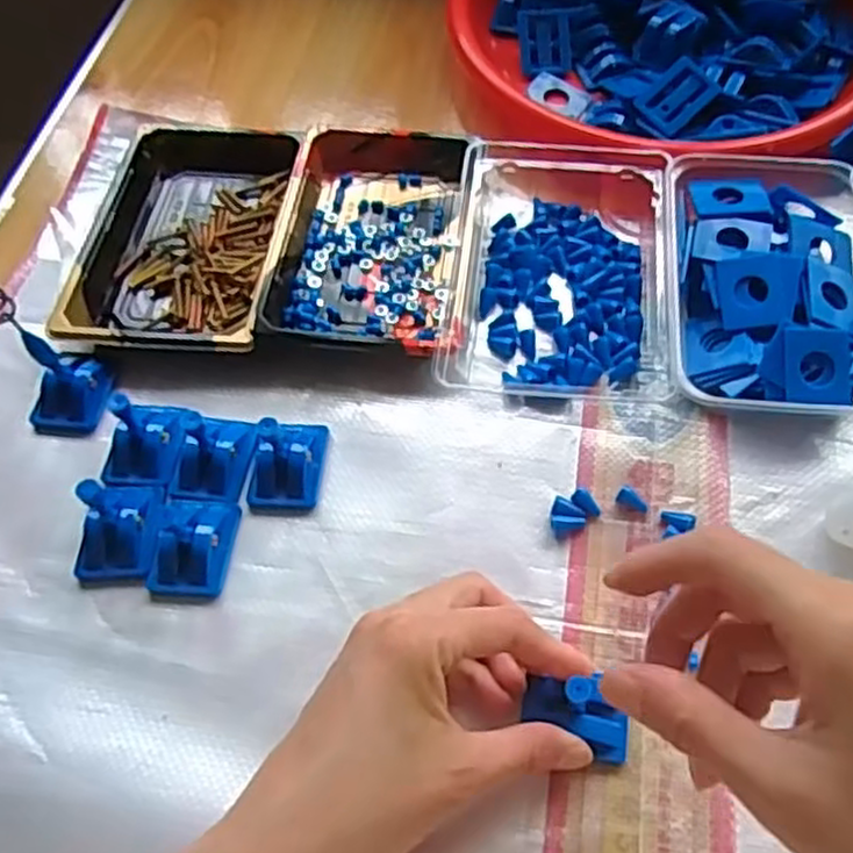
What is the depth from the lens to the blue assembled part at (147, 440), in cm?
40.7
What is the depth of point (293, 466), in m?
0.383
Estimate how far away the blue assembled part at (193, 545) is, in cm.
38.6
